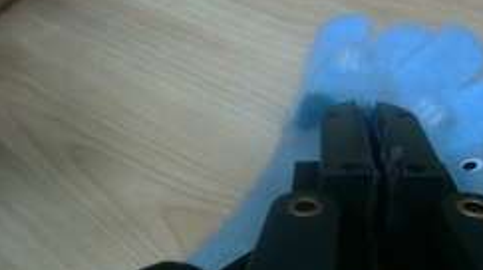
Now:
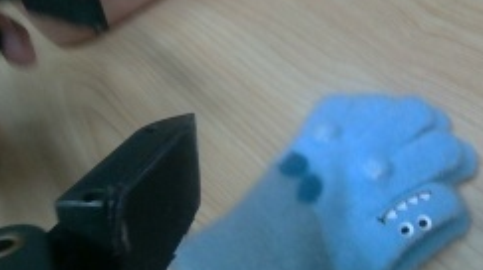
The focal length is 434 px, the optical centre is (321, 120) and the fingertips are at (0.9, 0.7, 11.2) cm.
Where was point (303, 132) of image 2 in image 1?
[310, 72]
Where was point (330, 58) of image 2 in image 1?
out of view
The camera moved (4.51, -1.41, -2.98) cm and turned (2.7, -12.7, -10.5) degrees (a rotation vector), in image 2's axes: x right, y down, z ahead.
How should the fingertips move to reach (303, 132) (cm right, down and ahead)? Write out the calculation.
In image 1: (310, 72)
Lens distortion: small
Without the rotation = (310, 72) rotated by (-2.7, 12.7, 10.5) degrees = (414, 99)
Parallax in x = 414 - 303 = 111 px
Pixels from centre = 414 - 321 = 93 px
Depth = (focal length * move right - pixels from centre * move ahead) / parallax = (434 * 4.51 - 93 * (-2.98)) / 111 = (1957.34 - (-277.14)) / 111 = 2234.48 / 111 = 20.1 cm
Right of the camera = (x - centre x) * depth / focal length = (303 - 321) * 20.1 / 434 = -0.8 cm
Down from the camera = (y - centre y) * depth / focal length = (132 - 120) * 20.1 / 434 = 0.6 cm
Offset = (right, down, depth) - fingertips = (-0.8, 0.6, 20.1) - (0.9, 0.7, 11.2) = (-1.7, -0.1, 8.9) cm
Is that point where the fingertips would close? no
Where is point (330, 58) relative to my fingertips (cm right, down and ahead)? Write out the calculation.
In image 1: out of view, so can't triangulate
Depth ~ 25.9 cm
Right of the camera = (x - centre x) * depth / focal length = (330 - 321) * 25.9 / 434 = 0.5 cm
Down from the camera = (y - centre y) * depth / focal length = (58 - 120) * 25.9 / 434 = -3.7 cm
Offset = (right, down, depth) - fingertips = (0.5, -3.7, 25.9) - (0.9, 0.7, 11.2) = (-0.4, -4.4, 14.7) cm
Is that point where the fingertips would close? no
